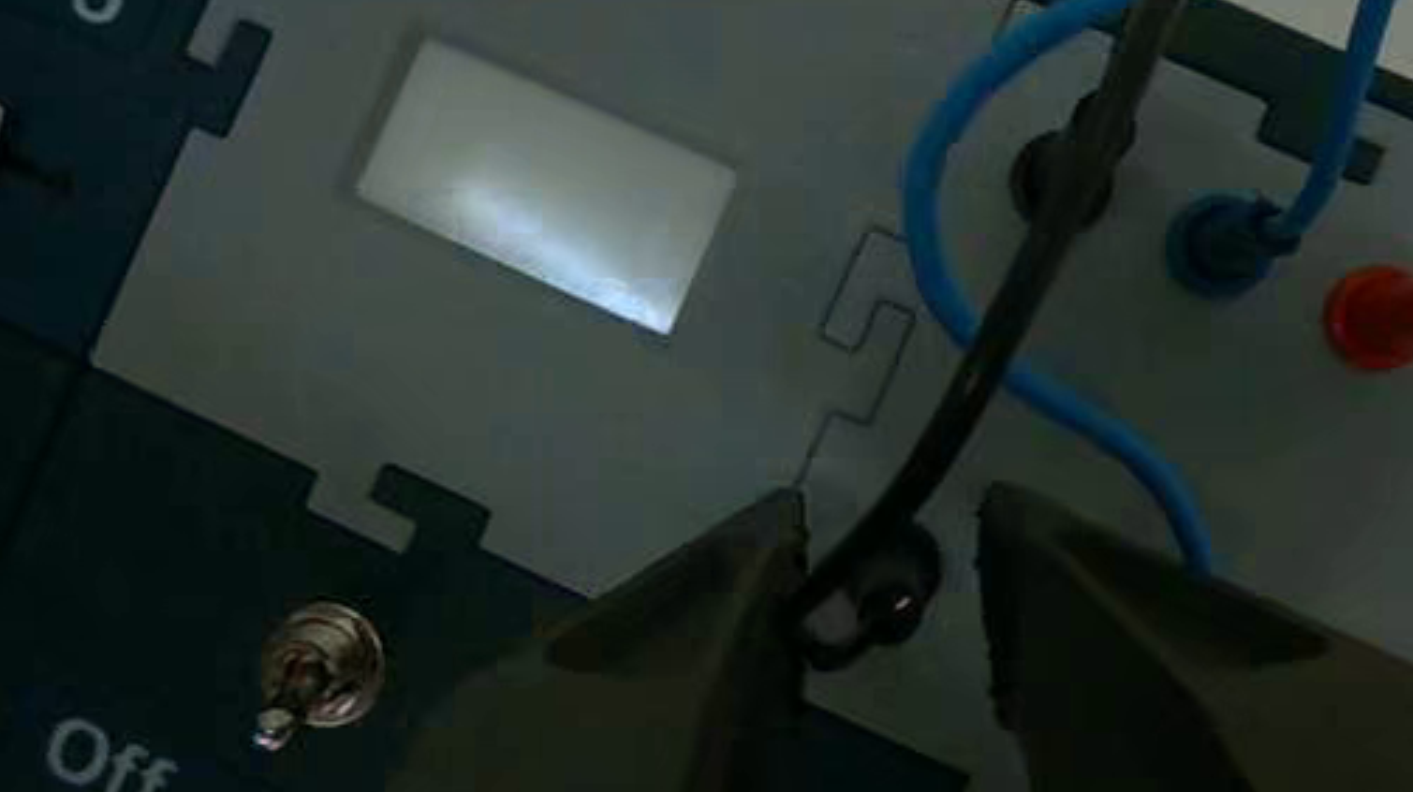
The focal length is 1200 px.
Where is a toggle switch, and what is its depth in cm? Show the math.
Location: (324, 652)
Edges: (317, 725), (330, 605)
Apparent span = sqrt((330 - 317)**2 + (725 - 605)**2) = 121 px
Actual span ~ 1.6 cm
Depth = focal length * actual span / apparent span = 1200 * 1.6 / 121 = 15.9 cm
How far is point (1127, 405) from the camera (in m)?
0.160
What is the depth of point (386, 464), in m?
0.165
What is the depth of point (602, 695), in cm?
8.4
